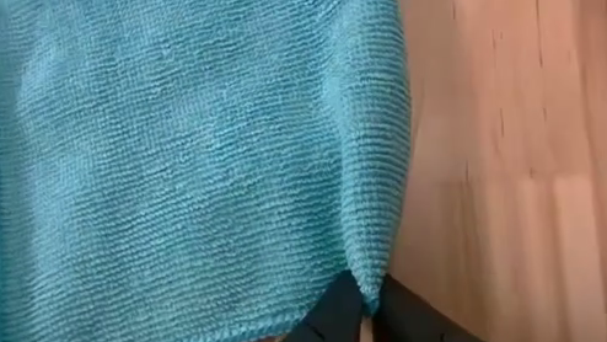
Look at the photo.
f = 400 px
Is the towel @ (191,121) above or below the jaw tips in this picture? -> Above.
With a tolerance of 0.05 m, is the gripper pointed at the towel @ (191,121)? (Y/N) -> N.
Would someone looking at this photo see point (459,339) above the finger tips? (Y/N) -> N.
